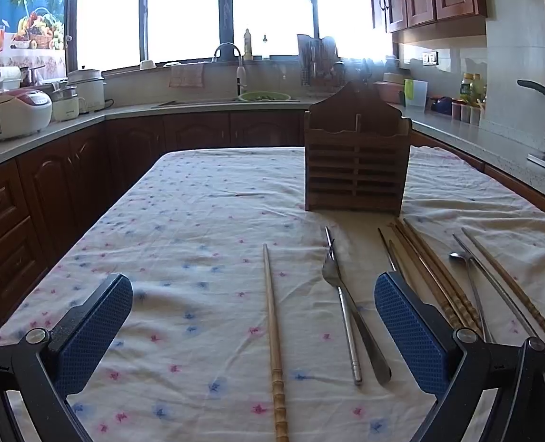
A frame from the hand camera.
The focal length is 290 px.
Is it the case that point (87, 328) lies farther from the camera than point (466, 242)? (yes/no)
No.
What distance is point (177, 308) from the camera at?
9.4 in.
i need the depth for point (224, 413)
6.1 in.
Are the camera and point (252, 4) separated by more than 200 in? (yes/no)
No.
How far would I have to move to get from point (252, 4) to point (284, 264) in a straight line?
84.8 in.
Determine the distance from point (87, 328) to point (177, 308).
6.9 in.
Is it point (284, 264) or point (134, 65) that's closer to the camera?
Point (284, 264).
